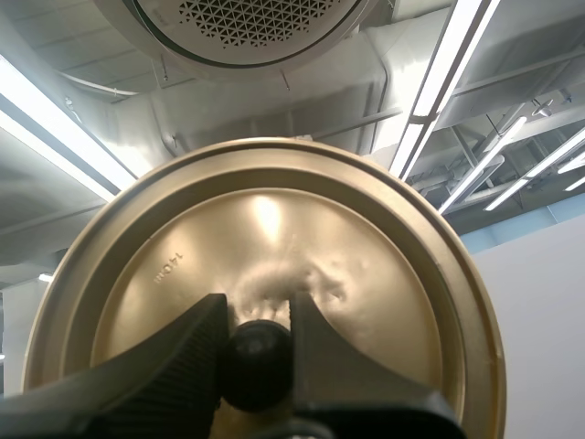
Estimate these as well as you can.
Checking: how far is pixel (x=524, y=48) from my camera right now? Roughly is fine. Around 2.2 meters.
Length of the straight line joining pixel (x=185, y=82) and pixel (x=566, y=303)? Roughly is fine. Around 2.1 meters.
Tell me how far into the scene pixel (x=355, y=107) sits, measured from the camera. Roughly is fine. Around 2.2 meters.
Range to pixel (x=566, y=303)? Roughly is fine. Around 0.6 meters.
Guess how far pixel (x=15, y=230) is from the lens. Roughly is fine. Around 2.3 meters.
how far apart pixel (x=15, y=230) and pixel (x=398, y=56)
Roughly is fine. Around 2.6 meters.
